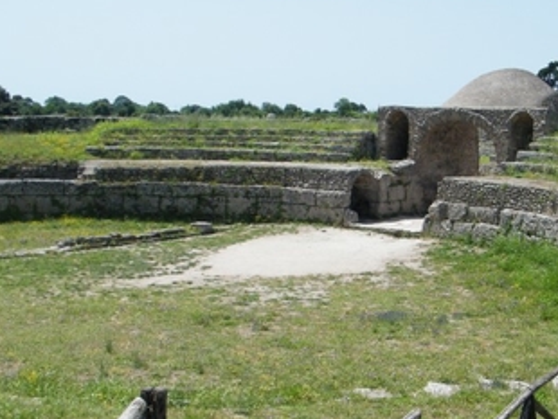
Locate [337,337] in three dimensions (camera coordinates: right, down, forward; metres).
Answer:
(0.74, 1.63, 11.81)

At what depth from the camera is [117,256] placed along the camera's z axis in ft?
59.3

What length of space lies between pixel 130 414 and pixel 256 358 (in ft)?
25.3

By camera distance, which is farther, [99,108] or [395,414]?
[99,108]

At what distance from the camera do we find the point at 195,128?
28.3 m

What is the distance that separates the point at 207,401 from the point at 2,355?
302 centimetres

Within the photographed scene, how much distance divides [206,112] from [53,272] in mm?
21445

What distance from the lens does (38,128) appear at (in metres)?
31.2

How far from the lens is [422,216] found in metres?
24.3

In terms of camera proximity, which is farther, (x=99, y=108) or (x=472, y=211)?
(x=99, y=108)

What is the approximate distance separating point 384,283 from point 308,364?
16.8 ft

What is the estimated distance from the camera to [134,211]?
923 inches

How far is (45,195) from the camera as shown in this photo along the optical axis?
23.7 m

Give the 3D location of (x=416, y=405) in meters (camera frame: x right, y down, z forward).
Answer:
(1.32, 1.88, 8.80)

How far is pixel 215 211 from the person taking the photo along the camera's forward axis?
2319 centimetres

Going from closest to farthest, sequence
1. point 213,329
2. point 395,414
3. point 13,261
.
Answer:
1. point 395,414
2. point 213,329
3. point 13,261

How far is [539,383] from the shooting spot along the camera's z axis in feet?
17.8

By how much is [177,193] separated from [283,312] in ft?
34.4

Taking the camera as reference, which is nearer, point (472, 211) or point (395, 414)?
point (395, 414)

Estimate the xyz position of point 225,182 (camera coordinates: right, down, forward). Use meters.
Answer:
(-1.30, -0.66, 23.41)

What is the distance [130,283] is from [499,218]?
754 cm

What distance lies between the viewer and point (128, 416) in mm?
3157

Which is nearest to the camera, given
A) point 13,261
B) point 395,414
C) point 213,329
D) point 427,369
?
point 395,414
